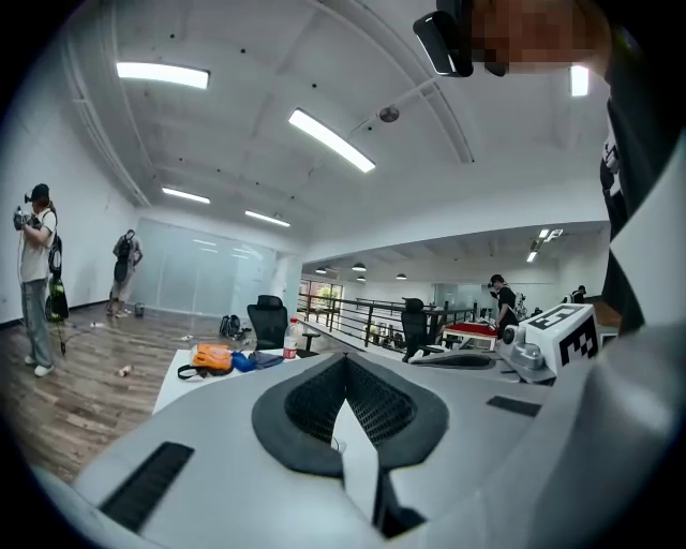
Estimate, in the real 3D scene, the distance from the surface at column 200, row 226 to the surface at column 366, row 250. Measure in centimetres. 496.6
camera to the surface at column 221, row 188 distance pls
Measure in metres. 3.855
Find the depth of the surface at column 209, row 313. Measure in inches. 154.4
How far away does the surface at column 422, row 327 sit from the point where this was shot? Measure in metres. 1.741
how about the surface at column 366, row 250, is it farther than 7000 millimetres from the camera no
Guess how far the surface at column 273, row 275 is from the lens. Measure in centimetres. 548.8
